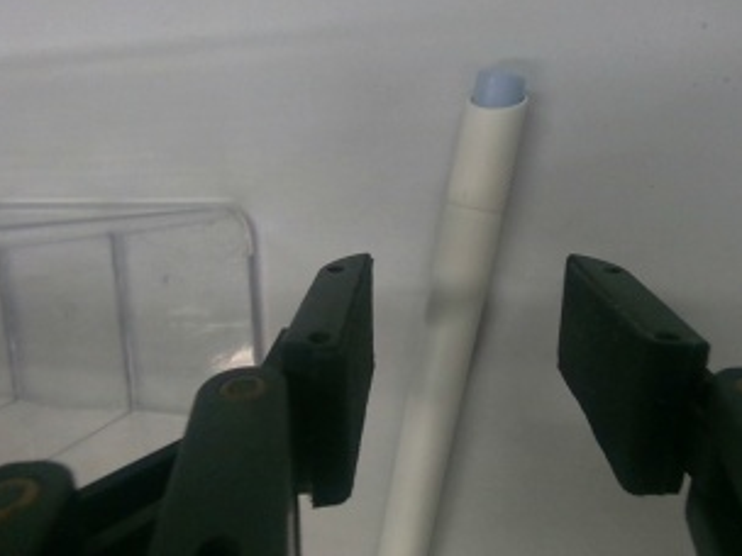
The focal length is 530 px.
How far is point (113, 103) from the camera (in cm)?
14.3
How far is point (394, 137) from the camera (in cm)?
12.6
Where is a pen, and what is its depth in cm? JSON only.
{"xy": [460, 301], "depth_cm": 11.8}
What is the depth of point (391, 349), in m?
0.135
